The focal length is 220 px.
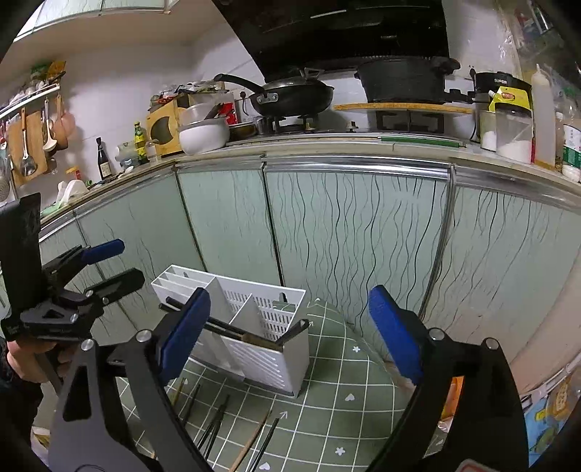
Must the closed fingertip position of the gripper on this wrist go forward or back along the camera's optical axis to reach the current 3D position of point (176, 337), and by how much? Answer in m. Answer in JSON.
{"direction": "back", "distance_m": 0.055}

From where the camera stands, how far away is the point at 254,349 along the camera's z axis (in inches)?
8.98

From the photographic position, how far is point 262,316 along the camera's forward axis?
0.32 metres

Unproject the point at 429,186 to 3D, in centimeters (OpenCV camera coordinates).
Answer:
(27.4, -9.0, 36.4)

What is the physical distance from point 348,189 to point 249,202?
1.002 feet

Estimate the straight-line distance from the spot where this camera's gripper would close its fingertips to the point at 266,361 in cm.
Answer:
16.3

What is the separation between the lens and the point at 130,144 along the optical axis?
3.266 feet

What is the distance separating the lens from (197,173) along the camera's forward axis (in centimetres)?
72.4

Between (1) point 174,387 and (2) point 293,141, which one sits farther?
(2) point 293,141

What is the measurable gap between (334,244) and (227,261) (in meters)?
0.48

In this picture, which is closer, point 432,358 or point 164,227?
point 432,358

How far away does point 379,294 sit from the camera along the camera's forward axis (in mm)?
113

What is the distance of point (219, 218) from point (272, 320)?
21.00 inches

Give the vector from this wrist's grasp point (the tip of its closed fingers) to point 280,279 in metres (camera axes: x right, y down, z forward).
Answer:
(-0.026, 0.121, 0.605)

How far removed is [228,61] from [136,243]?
1.17 meters

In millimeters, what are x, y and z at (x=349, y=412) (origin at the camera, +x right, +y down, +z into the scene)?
(96, 280, 253)

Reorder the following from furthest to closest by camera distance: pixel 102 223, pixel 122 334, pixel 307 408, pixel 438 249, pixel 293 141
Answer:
pixel 122 334 > pixel 102 223 > pixel 293 141 > pixel 438 249 > pixel 307 408

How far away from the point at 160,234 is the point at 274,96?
666 millimetres

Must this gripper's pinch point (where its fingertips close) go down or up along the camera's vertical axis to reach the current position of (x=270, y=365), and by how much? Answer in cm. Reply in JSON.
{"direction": "down", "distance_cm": 12.7}

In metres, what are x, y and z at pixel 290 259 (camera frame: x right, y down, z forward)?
(0.007, 0.079, 0.664)

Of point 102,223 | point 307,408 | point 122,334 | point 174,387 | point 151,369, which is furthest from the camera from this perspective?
point 122,334

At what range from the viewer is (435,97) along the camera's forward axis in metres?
0.44

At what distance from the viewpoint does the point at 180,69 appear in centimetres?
111.1

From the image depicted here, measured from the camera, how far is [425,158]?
34.7 cm

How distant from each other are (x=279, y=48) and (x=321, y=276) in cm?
98.7

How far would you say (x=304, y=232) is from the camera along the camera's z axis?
59.2cm

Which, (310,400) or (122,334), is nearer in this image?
(310,400)
